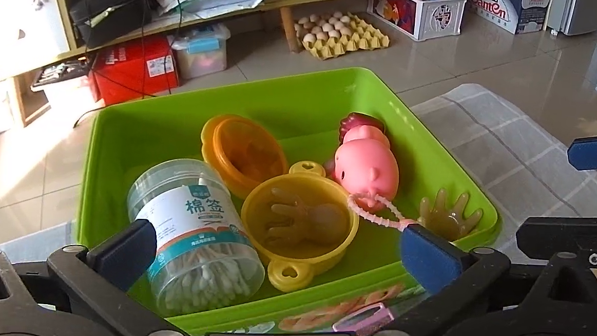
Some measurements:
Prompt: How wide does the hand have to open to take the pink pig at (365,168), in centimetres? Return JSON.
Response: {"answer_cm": 5.8}

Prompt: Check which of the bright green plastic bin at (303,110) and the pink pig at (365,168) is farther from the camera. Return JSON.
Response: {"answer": "bright green plastic bin"}

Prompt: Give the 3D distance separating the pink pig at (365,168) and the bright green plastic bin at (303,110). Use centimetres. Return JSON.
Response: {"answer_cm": 10.9}

